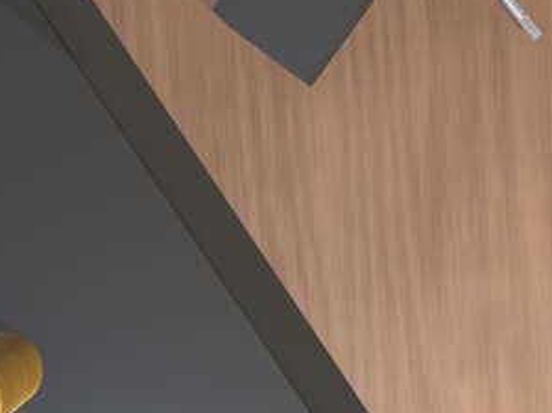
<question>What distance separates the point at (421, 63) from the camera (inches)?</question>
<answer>approx. 12 inches</answer>
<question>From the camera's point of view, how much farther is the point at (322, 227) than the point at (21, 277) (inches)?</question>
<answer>approx. 3 inches</answer>
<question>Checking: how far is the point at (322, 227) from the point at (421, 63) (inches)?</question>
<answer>approx. 3 inches</answer>
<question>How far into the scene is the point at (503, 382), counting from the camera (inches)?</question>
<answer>approx. 13 inches</answer>
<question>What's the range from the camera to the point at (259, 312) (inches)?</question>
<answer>approx. 10 inches</answer>
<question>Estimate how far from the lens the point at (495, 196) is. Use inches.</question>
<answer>approx. 13 inches</answer>
